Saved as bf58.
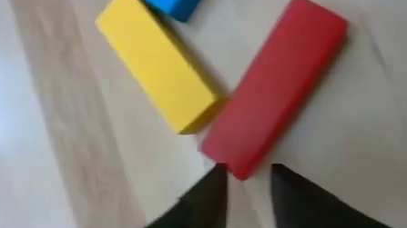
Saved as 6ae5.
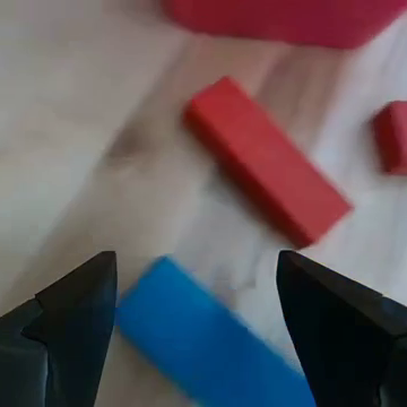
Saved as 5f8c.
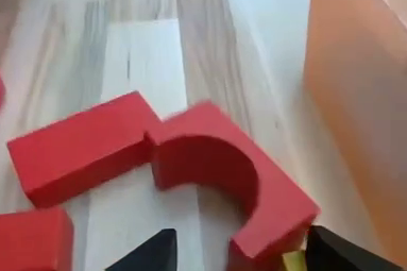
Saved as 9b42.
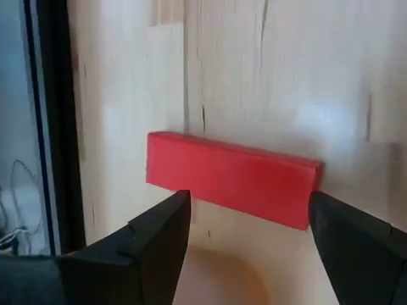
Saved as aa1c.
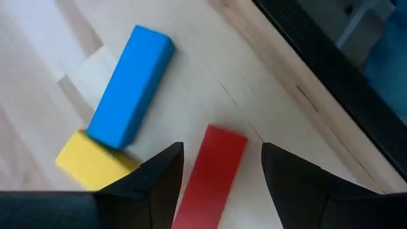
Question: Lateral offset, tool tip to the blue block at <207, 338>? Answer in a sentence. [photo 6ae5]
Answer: The lateral shift required before the jaws line up with the blue block at <207, 338> is 5 mm to the right.

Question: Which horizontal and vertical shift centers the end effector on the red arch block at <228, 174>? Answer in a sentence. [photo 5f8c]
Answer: To aim the arm at the red arch block at <228, 174>, jog it 2 mm to the left and 14 mm up.

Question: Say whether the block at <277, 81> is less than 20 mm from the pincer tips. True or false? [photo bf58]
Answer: False

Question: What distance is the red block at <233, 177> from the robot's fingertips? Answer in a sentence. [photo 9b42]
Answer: Distance from the claw tips to the red block at <233, 177> is estimated at 22 mm.

